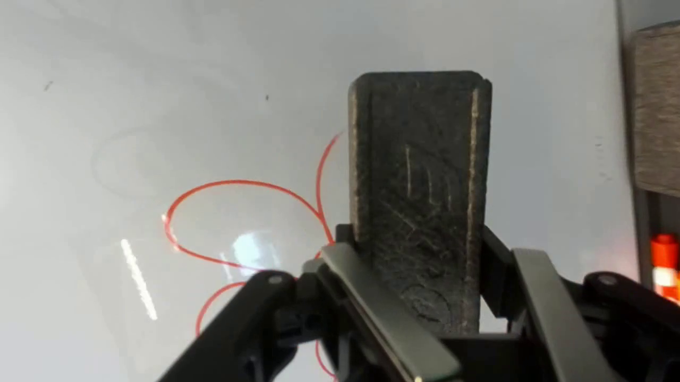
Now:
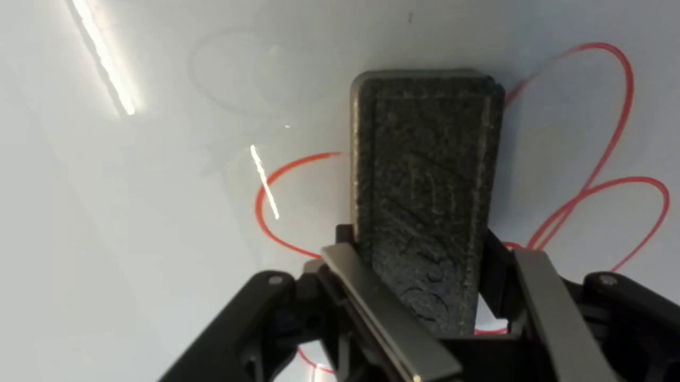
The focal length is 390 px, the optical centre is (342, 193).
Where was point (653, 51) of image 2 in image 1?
hidden
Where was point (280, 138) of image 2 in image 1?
[187, 172]
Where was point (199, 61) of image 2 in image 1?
[129, 119]
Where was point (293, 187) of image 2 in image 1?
[196, 207]
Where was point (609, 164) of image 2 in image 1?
hidden
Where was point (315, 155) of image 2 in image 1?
[212, 183]
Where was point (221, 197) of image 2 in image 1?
[139, 217]
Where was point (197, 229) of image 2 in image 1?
[117, 245]
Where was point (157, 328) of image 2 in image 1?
[69, 343]
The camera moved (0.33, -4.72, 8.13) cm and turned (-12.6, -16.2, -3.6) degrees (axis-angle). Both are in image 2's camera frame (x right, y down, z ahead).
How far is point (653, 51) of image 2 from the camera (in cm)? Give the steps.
Same point in image 1: hidden, so can't triangulate
Estimated depth ≈ 15.4 cm
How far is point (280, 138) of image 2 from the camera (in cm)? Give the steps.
Same point in image 1: (187, 172)
Lens distortion: small
Corrected for the turn = (187, 172) rotated by (12.6, 16.2, 3.6) degrees = (306, 81)
Shift in y = 81 - 138 = -57 px
Pixels from centre = 81 - 193 = -112 px
Depth = (focal length × move down - pixels from centre × move ahead) / shift = (390 × (-4.72) - (-112) × 8.13) / (-57) = (-1840.8 - (-910.56)) / (-57) = -930.24 / (-57) = 16.3 cm
